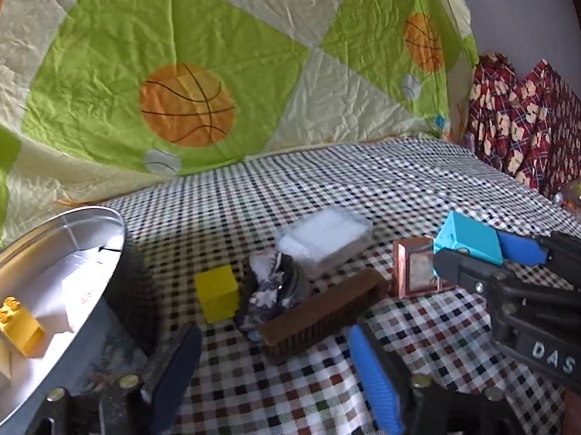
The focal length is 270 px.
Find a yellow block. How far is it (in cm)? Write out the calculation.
Pixel: (216, 286)
Opposite edges: (211, 269), (226, 318)
Size in the image = √((226 - 211)² + (318 - 269)²) = 51 px
True size ≈ 3.8 cm
Depth = focal length · true size / size in the image = 270 · 3.8 / 51 = 20.1 cm
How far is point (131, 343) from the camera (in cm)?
13.6
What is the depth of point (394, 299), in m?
0.186
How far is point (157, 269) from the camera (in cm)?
24.6
